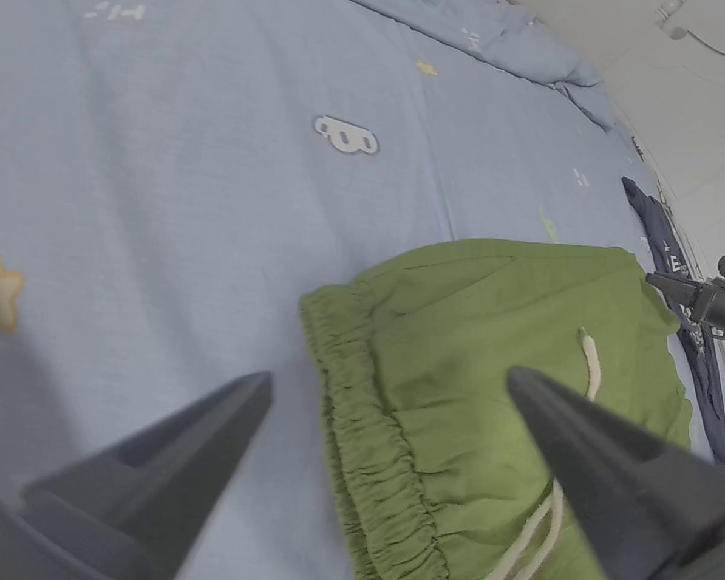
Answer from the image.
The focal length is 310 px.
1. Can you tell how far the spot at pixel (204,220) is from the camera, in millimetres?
Roughly 150 mm.
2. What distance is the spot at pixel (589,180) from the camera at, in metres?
About 0.417 m from the camera.
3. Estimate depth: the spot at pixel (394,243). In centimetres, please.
I'd say 19.9 cm.
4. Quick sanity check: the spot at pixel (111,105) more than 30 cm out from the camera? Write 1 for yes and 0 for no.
0
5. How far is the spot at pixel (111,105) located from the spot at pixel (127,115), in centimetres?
roughly 1.4 cm
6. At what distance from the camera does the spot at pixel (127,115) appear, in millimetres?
142 mm or so.
